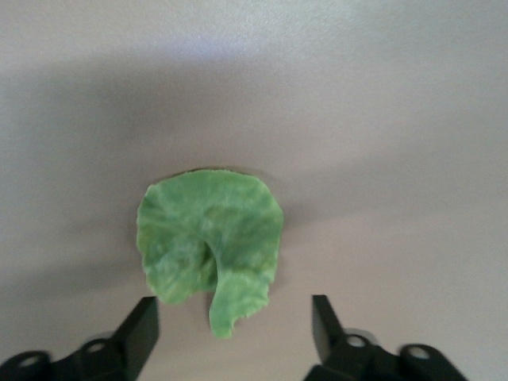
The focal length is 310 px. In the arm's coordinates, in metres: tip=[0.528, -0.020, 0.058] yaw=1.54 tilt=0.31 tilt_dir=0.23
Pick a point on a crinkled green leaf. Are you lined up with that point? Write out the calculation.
Crinkled green leaf: pixel (210, 224)
Where the gripper would land: (232, 237)
Gap right in the picture ~ -0.014 m
Gap up in the picture ~ 0.012 m
Picture right, in the arm's axes = (cos(yaw), sin(yaw)) = (cos(1.54), sin(1.54)) = (0.031, 1.000)
Picture up, in the arm's axes = (-sin(yaw), cos(yaw)) = (-1.000, 0.031)
Move = gap right * picture right + gap up * picture up = -0.014 * (0.031, 1.000) + 0.012 * (-1.000, 0.031) = (-0.012, -0.014) m
New position = tip + move = (0.528, -0.020) + (-0.012, -0.014) = (0.516, -0.034) m
Distance to move = sqrt((-0.012)**2 + (-0.014)**2) = 0.018 m
Lined up (within 0.02 m)? 0.018 < 0.02, so yes
